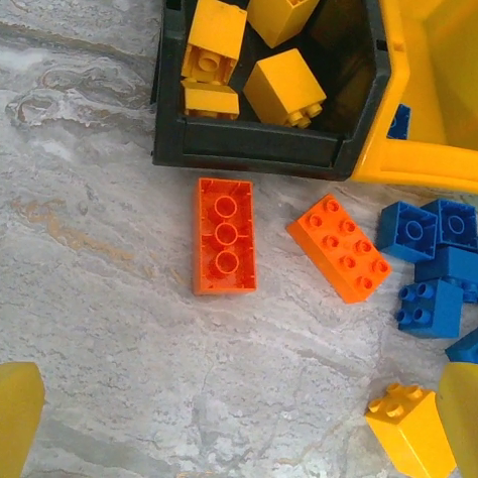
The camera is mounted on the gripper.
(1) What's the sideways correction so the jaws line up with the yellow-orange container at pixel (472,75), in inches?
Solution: 6.8in to the right
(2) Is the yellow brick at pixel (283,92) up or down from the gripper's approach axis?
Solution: up
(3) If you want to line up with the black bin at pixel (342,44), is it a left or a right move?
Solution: right
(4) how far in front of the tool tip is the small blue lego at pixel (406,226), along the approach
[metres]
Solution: 0.167m
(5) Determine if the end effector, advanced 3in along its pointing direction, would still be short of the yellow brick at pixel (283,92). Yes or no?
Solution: yes
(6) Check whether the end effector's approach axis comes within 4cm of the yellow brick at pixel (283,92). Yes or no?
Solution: no
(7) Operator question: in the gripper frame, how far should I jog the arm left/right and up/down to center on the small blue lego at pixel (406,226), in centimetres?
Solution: 10.9cm to the right, 3.3cm down
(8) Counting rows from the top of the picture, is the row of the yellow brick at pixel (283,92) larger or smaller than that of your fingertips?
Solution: smaller
